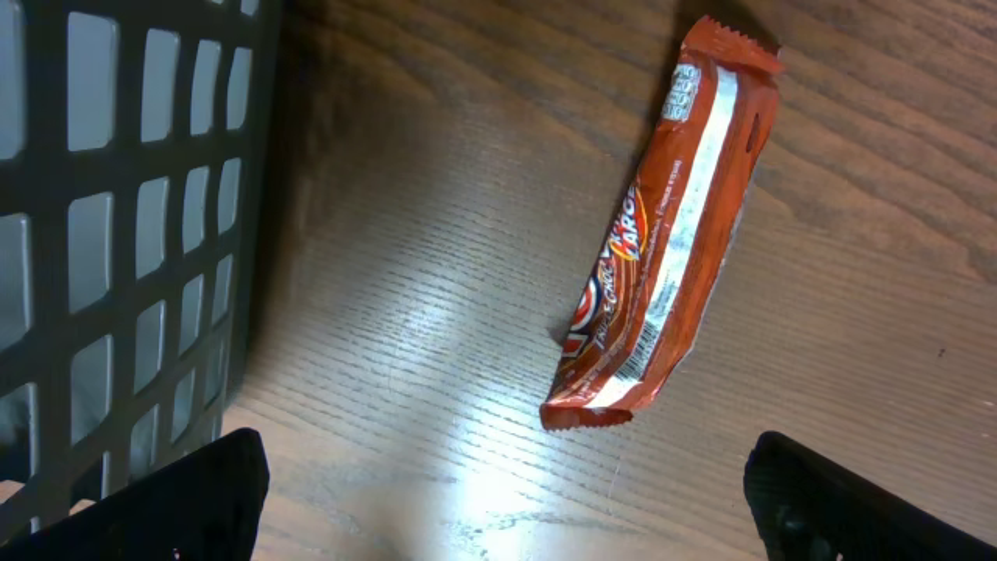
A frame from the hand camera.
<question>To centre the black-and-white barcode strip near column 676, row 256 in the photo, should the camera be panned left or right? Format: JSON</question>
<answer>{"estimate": "right"}</answer>
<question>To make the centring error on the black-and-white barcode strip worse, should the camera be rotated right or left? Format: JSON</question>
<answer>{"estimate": "left"}</answer>
